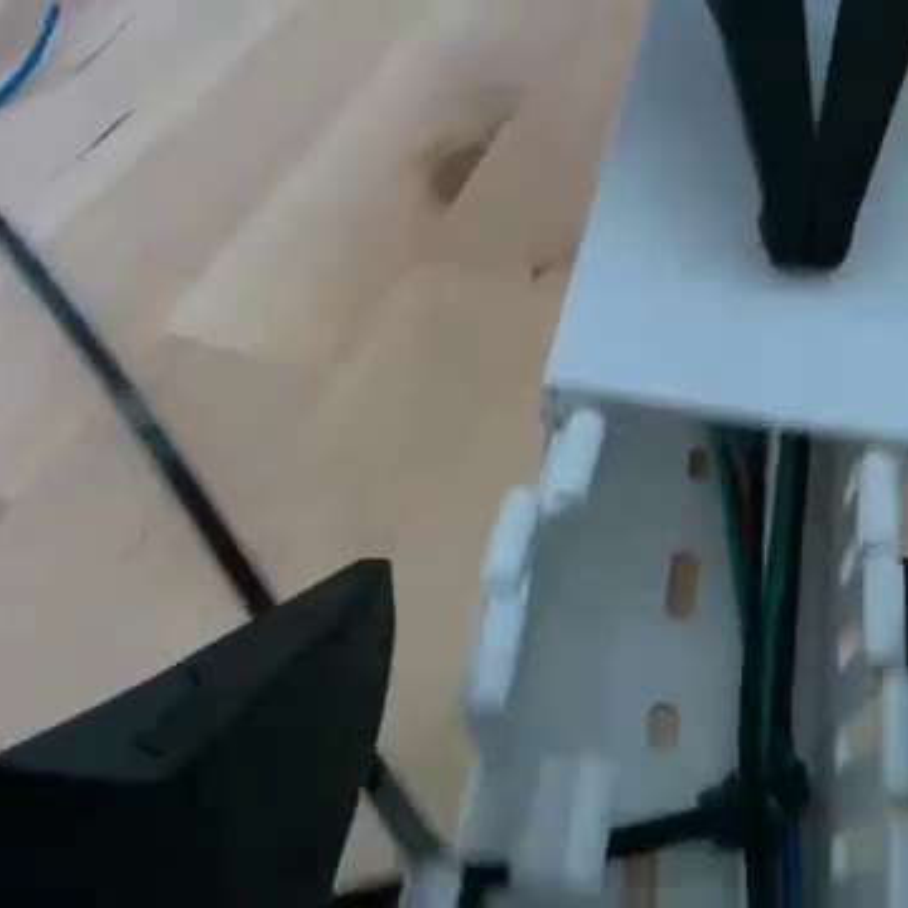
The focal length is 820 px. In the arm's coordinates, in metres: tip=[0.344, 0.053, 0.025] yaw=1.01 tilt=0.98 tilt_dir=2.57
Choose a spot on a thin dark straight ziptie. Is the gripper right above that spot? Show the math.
Thin dark straight ziptie: pixel (124, 394)
Going straight down, the gripper lands at: (629, 672)
Offset right in the picture ~ -0.101 m
Offset up in the picture ~ 0.059 m
Picture right, in the arm's axes = (cos(yaw), sin(yaw)) = (cos(1.01), sin(1.01)) = (0.532, 0.847)
Picture up, in the arm's axes = (-sin(yaw), cos(yaw)) = (-0.847, 0.532)
Move = offset right * picture right + offset up * picture up = -0.101 * (0.532, 0.847) + 0.059 * (-0.847, 0.532) = (-0.104, -0.054) m
Goal = tip + move = (0.344, 0.053) + (-0.104, -0.054) = (0.240, -0.001) m
Length of the move = sqrt((-0.104)**2 + (-0.054)**2) = 0.117 m
Lined up (within 0.02 m)? 0.117 >= 0.02, so no
